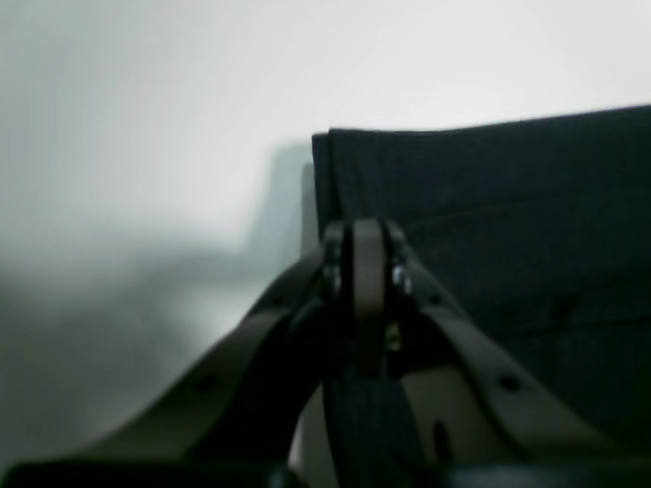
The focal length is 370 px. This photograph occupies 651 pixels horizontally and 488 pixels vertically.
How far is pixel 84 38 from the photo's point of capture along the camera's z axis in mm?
280

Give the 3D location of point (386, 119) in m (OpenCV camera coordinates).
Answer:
(0.040, -0.079, 0.233)

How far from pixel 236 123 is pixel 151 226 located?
0.289ft

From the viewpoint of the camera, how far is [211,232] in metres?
0.244

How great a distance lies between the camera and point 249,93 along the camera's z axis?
0.837 feet

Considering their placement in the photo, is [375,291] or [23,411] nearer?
[375,291]

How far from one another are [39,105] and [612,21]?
388 mm

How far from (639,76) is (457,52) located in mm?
110

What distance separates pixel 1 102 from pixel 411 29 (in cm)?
29.4

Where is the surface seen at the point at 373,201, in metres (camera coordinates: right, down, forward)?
(0.026, -0.022, 0.194)

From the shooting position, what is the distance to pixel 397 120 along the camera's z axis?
0.232m

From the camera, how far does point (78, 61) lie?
0.278m

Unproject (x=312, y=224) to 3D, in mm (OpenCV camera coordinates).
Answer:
(-7, -12, 231)

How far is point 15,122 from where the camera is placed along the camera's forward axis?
278 millimetres

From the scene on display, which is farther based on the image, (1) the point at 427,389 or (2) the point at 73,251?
(2) the point at 73,251

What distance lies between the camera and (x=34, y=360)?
0.251 m

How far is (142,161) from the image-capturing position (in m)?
0.261

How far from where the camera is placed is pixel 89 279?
0.253 metres

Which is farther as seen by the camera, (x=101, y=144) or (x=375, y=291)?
(x=101, y=144)

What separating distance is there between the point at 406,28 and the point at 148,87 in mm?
181

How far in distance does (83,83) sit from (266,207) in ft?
0.542
